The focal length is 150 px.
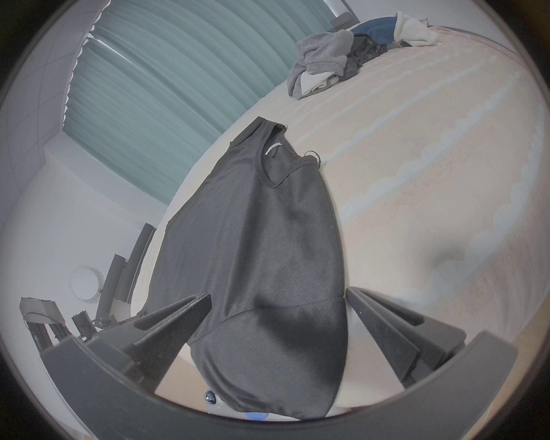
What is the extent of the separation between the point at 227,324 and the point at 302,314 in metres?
0.075

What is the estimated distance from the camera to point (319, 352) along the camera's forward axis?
0.222 ft

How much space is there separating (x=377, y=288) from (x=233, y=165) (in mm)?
349

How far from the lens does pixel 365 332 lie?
6.4 centimetres

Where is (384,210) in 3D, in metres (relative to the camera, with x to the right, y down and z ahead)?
(0.078, -0.007, 0.091)

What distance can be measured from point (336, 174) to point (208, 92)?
1712 mm

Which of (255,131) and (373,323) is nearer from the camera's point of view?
(373,323)

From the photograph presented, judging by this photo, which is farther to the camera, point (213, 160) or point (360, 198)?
point (213, 160)

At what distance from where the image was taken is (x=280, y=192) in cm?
16.3

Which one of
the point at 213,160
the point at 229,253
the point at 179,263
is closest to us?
the point at 229,253

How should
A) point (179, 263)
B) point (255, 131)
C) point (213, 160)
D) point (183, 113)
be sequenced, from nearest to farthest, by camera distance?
point (179, 263)
point (255, 131)
point (213, 160)
point (183, 113)

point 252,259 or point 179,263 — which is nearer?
point 252,259

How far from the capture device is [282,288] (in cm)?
10.5

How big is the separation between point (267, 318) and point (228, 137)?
892mm

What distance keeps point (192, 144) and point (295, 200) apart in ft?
6.345

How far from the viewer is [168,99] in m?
1.058

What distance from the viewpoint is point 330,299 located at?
81 millimetres

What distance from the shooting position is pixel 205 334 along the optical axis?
126mm

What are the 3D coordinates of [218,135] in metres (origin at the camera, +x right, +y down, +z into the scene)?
(-0.648, -0.962, 1.480)

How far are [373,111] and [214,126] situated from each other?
173.1 cm

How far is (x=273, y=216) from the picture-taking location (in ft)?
0.511

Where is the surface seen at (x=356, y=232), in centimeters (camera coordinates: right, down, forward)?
(5.8, 0.9, 9.8)

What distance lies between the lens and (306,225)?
0.120 meters
